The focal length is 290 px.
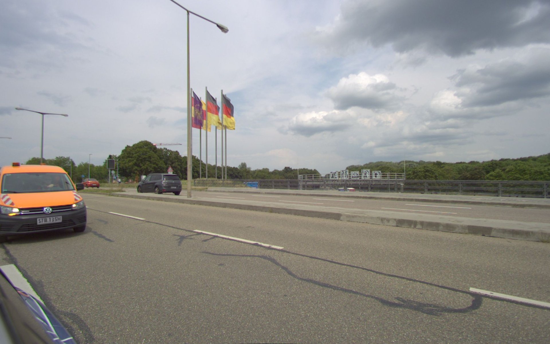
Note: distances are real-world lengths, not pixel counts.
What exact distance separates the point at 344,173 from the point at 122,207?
40859 millimetres

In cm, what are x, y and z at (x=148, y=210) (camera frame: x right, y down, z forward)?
(-566, 177, 1326)

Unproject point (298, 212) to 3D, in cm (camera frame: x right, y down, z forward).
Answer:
(93, 136, 962)

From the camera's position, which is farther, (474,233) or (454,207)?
(454,207)

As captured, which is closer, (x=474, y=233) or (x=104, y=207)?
(x=474, y=233)

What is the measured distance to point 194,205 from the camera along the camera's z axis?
13641 mm

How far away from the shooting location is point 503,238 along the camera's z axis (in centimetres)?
603

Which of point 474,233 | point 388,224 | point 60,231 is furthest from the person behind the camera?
point 60,231

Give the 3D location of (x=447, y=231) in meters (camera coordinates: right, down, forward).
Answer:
(4.17, 1.37, 6.73)

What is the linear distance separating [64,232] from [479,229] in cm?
1079

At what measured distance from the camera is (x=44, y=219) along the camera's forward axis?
24.4 feet

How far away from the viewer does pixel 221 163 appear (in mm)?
60034

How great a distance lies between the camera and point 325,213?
890cm

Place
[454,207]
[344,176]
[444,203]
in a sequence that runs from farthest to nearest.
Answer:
[344,176] > [444,203] > [454,207]

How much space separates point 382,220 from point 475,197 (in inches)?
625

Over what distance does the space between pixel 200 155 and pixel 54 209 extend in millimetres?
58943

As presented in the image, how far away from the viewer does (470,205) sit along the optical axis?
1559cm

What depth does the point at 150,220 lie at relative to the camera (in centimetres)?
1020

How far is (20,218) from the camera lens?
713 cm

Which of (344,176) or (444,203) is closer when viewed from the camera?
(444,203)

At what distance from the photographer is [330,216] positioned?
8.80 m

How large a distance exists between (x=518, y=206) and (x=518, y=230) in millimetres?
12088

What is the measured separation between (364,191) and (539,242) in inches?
779
